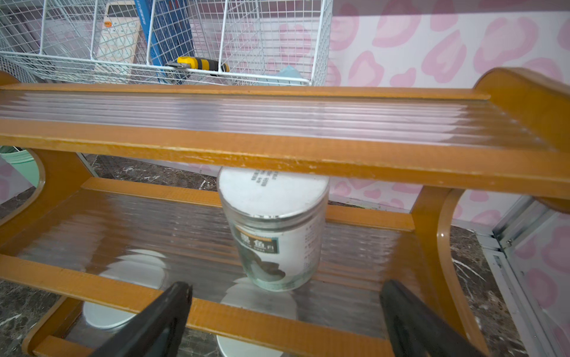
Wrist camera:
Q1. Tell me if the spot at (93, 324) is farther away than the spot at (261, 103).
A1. yes

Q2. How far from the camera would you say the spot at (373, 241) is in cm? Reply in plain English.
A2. The spot at (373, 241) appears at a camera distance of 22.2 cm.

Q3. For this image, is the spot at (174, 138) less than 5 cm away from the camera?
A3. no

